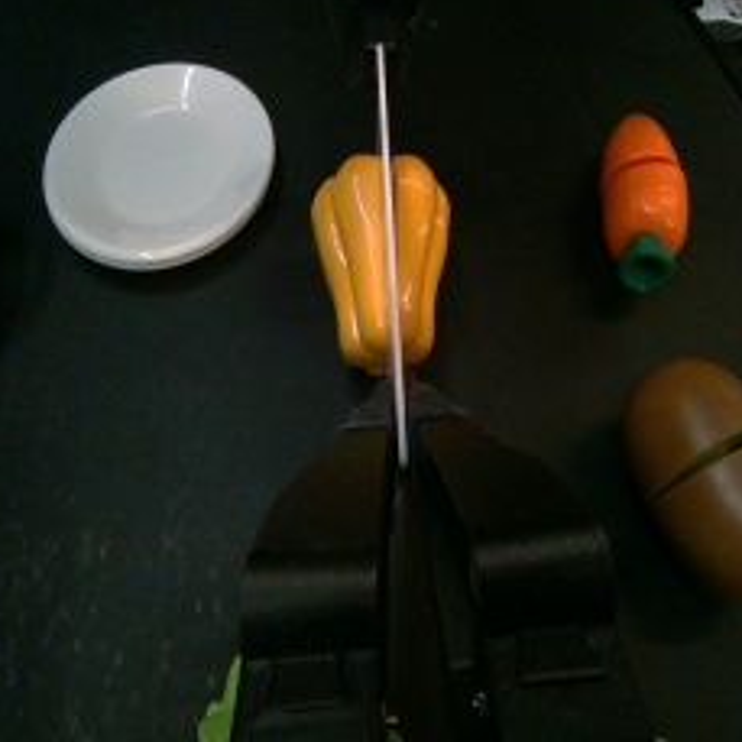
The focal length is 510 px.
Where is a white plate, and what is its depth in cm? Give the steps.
Pixel: (157, 166)
Edges: (46, 166), (270, 166)
Size in pixels = 270 − 46 = 224 px
Actual size ≈ 10.2 cm
Distance from the camera = focal length × actual size / size in pixels = 510 × 10.2 / 224 = 23.2 cm
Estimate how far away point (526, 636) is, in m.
0.071
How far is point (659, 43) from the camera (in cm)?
34.4
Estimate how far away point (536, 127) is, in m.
0.297
